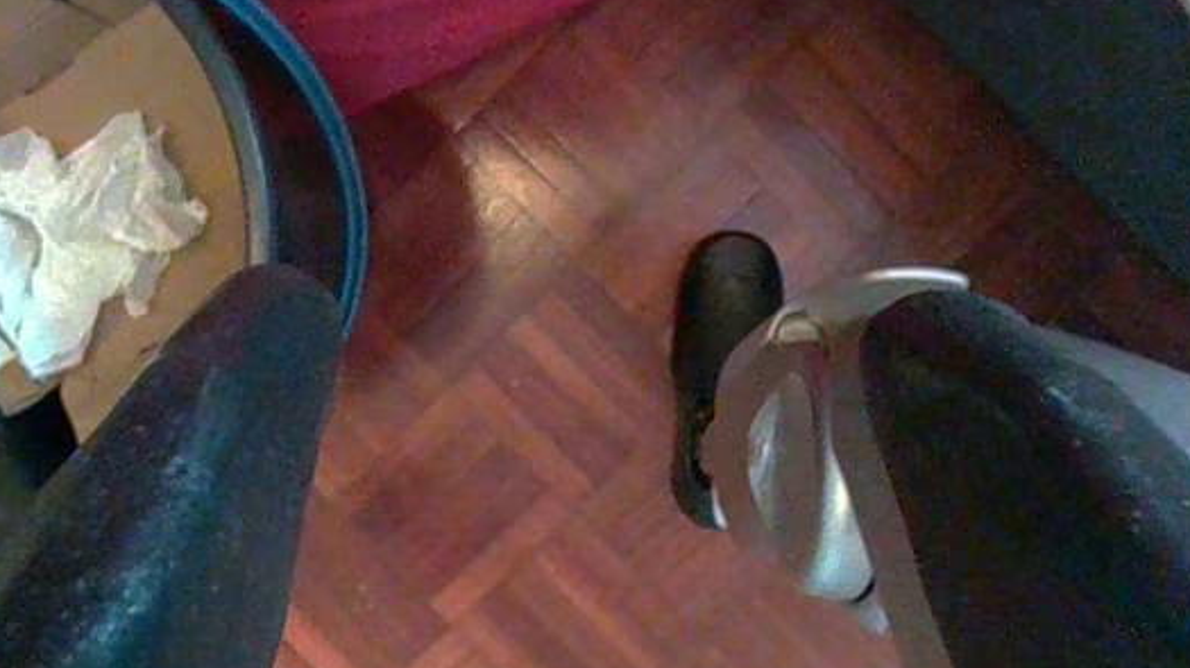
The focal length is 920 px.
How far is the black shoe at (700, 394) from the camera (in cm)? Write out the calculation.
Actual size ≈ 18.5 cm
Opposite edges: (673, 491), (747, 234)
Apparent size = sqrt((747 - 673)^2 + (491 - 234)^2) = 267 px
Depth = focal length * actual size / apparent size = 920 * 18.5 / 267 = 63.7 cm
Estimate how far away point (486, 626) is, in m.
0.66
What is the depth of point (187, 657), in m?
0.06
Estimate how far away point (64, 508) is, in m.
0.06
